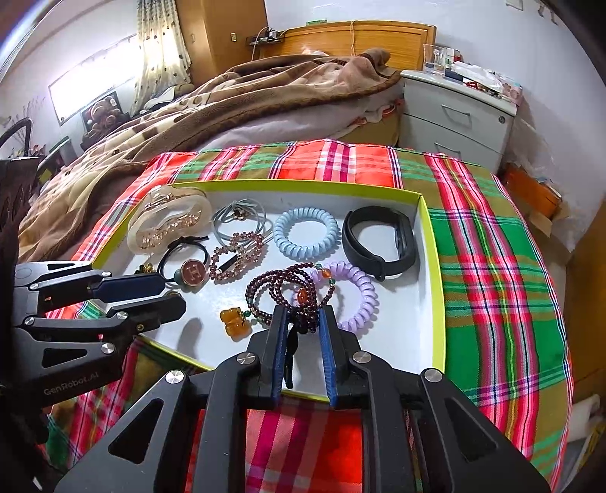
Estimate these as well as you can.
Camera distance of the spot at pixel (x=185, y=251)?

0.192 m

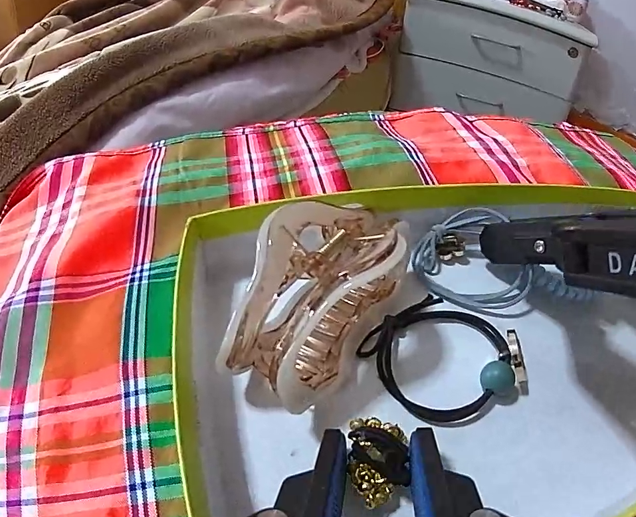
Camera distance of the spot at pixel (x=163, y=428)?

0.129 m

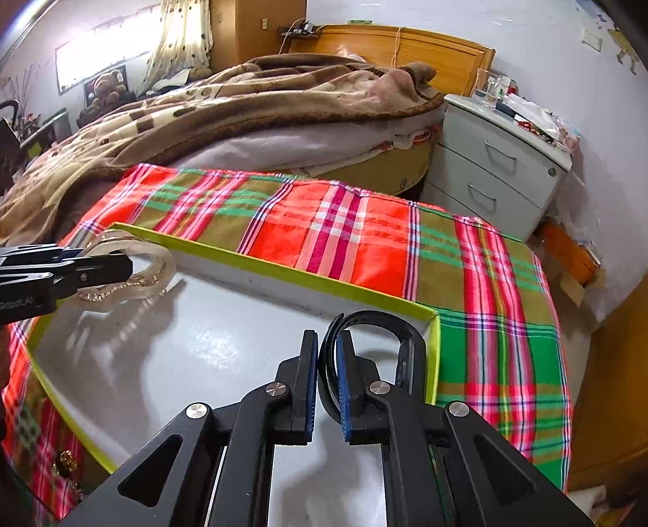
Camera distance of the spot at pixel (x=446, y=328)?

0.165 m

